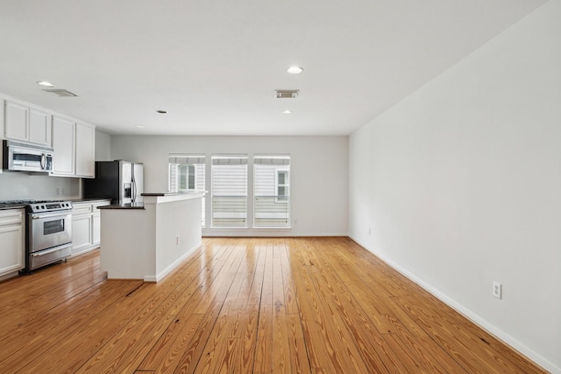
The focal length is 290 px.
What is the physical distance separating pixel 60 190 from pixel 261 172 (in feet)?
13.0

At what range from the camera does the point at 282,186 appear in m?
6.89

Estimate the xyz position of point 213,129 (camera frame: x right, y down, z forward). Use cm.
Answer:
(-140, -119, 597)

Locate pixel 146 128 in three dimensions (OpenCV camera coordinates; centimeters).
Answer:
(-275, -119, 587)

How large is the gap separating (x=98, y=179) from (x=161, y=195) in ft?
9.60

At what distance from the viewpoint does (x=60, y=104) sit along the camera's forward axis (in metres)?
4.18

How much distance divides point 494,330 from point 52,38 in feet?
14.2

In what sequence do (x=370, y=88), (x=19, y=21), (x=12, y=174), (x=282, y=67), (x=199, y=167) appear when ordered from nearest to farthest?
(x=19, y=21) < (x=282, y=67) < (x=370, y=88) < (x=12, y=174) < (x=199, y=167)

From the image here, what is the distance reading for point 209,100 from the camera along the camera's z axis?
400 cm

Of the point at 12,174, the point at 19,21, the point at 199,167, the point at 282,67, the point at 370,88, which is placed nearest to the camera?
the point at 19,21

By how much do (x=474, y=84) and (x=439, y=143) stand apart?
70cm

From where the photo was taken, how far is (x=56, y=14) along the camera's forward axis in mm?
2041

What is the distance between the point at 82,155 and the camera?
17.4ft

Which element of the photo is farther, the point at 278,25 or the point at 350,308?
the point at 350,308

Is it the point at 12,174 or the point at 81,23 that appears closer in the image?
the point at 81,23

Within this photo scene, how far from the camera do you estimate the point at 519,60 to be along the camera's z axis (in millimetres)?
2137

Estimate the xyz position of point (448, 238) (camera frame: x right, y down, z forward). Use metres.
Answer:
(1.72, 0.53, 2.96)

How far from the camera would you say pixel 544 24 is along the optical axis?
1.95 m

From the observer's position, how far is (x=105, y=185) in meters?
5.69

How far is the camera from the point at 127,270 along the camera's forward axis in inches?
142

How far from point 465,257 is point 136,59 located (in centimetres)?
362

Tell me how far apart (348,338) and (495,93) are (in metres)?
2.28

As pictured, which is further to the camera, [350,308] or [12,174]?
[12,174]
